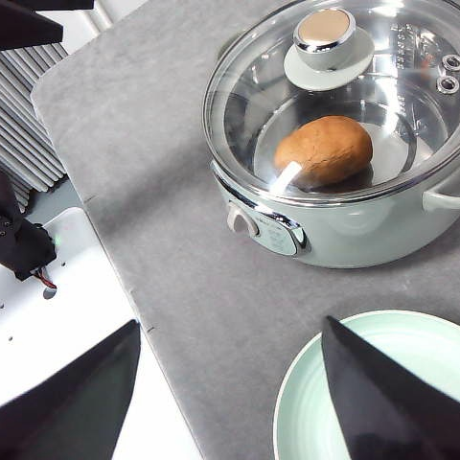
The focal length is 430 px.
Q1. In a frame centered on the lid located at (413,57) with image x pointing right, is the x coordinate of the potato located at (324,149) positive or negative?
[A] negative [B] positive
A1. A

Q2. Does the left half of the photo contain less or more of the green plate located at (451,369) than the right half?
[A] more [B] less
A2. B

Q3. If you pan a magnifier upward starting at the photo's bottom edge, which of the potato located at (324,149) or the lid located at (413,57) does it pass over first?
[A] the potato [B] the lid
A3. A

Q4. To shift the view from the lid located at (413,57) toward the potato located at (324,149), should the camera pan left or right?
[A] left [B] right
A4. A

Q5. Tearing strips off a print of this image starting at its top, which of the lid located at (413,57) or the potato located at (324,149) is torn away first?
[A] the potato [B] the lid
A5. B

